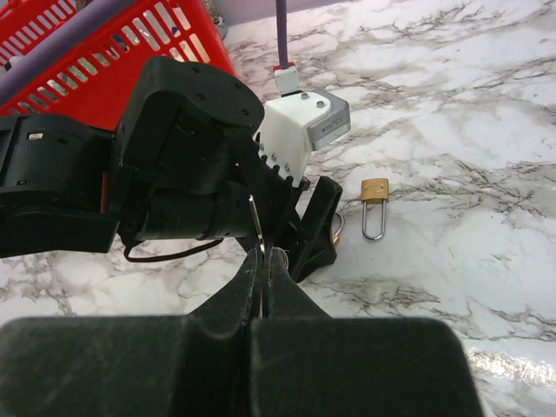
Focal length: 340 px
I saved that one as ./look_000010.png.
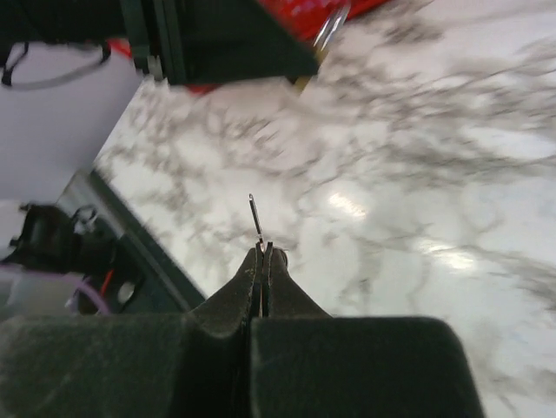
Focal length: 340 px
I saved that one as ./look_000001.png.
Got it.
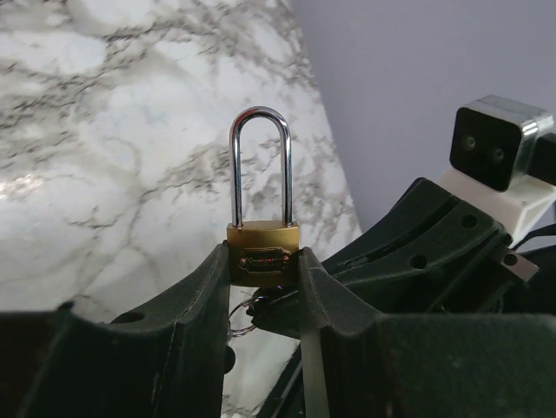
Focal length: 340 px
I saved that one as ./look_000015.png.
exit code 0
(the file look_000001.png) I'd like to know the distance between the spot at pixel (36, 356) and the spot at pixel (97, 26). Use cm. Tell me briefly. Roughly 19.6 cm in a straight line.
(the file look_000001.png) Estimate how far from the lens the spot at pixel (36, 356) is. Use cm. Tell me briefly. About 3.2 cm from the camera.
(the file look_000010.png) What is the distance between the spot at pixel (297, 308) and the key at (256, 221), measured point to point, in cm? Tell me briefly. Roughly 19.0 cm.
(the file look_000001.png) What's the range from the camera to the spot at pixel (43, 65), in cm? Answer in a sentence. The spot at pixel (43, 65) sits about 60.4 cm away.
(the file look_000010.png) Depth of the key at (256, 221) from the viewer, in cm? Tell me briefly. Close to 27.0 cm.
